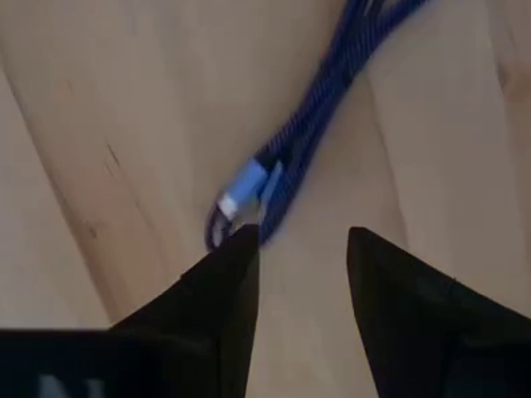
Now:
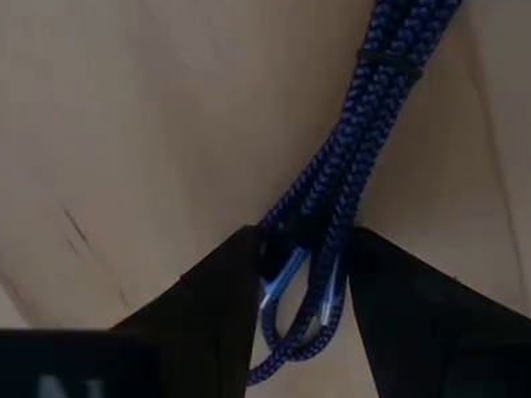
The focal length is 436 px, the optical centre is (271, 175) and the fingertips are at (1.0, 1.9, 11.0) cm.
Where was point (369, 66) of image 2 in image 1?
[325, 72]
